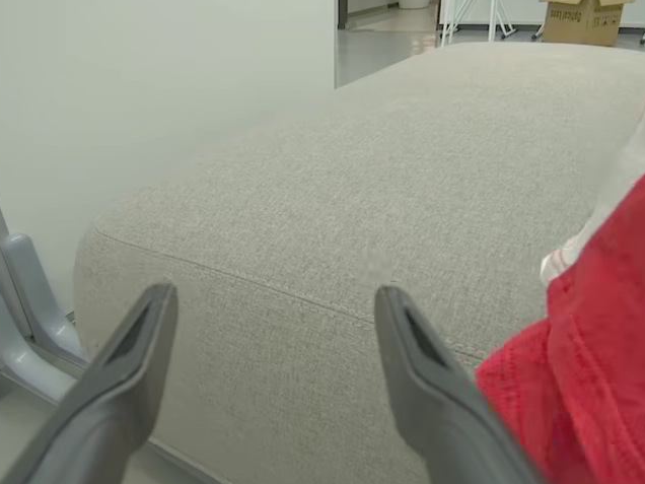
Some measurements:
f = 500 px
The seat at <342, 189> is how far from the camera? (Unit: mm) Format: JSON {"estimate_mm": 433}
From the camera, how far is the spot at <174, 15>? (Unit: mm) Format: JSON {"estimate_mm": 817}
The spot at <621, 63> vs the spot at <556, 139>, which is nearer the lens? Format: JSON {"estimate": "spot at <556, 139>"}
